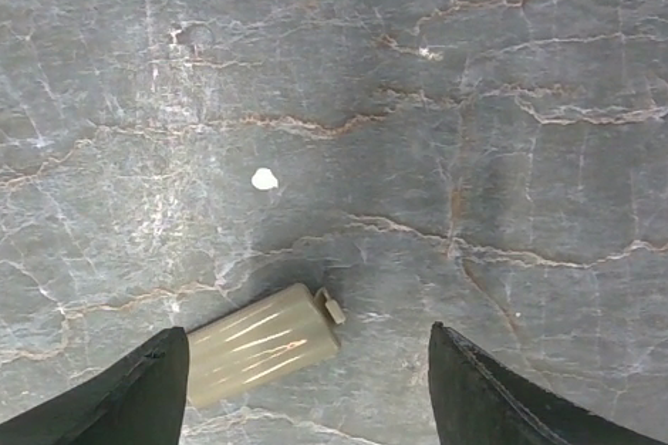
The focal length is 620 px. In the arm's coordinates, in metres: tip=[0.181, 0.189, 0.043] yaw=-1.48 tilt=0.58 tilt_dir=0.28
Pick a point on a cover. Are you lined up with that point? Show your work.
Cover: pixel (260, 347)
Spot straight below the gripper: (321, 294)
Gap right in the image ~ -0.018 m
Gap up in the image ~ -0.017 m
Image right, in the arm's axes = (cos(yaw), sin(yaw)) = (cos(-1.48), sin(-1.48)) = (0.091, -0.996)
Image up, in the arm's axes = (-sin(yaw), cos(yaw)) = (0.996, 0.091)
Move = gap right * image right + gap up * image up = -0.018 * (0.091, -0.996) + (-0.017) * (0.996, 0.091) = (-0.019, 0.016) m
Target = tip + move = (0.181, 0.189) + (-0.019, 0.016) = (0.162, 0.205) m
Distance to move = sqrt((-0.019)**2 + 0.016**2) = 0.025 m
Lined up (within 0.02 m)? 0.025 >= 0.02, so no
